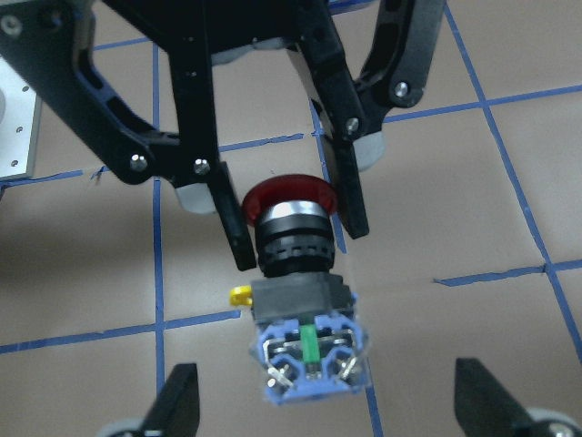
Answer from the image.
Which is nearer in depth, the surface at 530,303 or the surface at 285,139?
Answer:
the surface at 530,303
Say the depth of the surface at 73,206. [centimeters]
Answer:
55.4 cm
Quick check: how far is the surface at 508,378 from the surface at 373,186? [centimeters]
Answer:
25.8 cm
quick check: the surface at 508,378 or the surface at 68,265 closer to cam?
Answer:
the surface at 508,378
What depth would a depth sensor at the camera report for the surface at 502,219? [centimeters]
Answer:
50.2 cm
